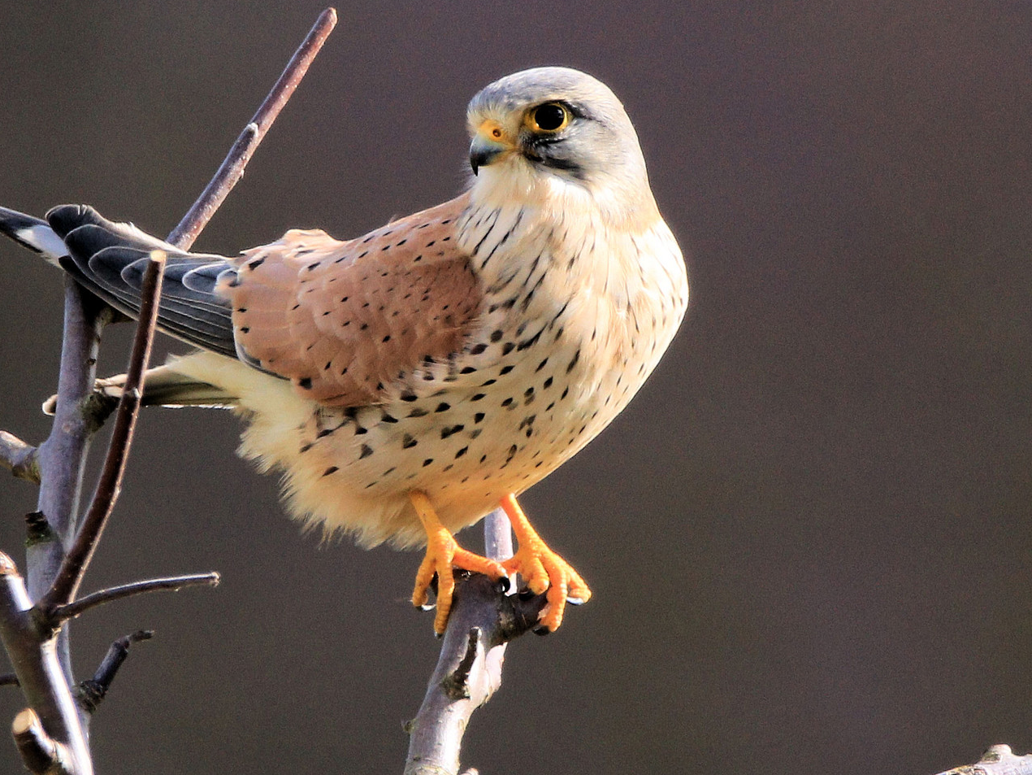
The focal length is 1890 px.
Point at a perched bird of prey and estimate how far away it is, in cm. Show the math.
Position in the image: (425, 328)
Endpoints: (106, 388), (686, 285)
Span in the image = √((686 - 106)² + (388 - 285)²) = 589 px
Actual span ≈ 15.0 cm
Distance from the camera = focal length · actual span / span in the image = 1890 · 15.0 / 589 = 48.1 cm
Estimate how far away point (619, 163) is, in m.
0.473
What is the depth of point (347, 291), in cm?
50.1
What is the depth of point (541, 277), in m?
0.463
